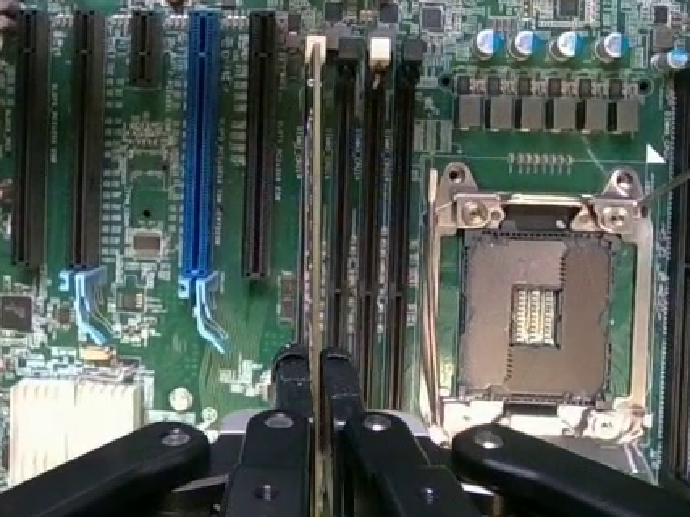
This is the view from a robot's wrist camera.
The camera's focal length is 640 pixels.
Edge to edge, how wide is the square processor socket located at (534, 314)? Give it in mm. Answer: 48 millimeters
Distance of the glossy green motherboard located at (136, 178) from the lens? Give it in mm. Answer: 227 millimeters
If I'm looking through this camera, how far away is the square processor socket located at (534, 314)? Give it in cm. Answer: 22 centimeters
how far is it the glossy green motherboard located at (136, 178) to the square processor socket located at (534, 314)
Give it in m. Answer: 0.15 meters
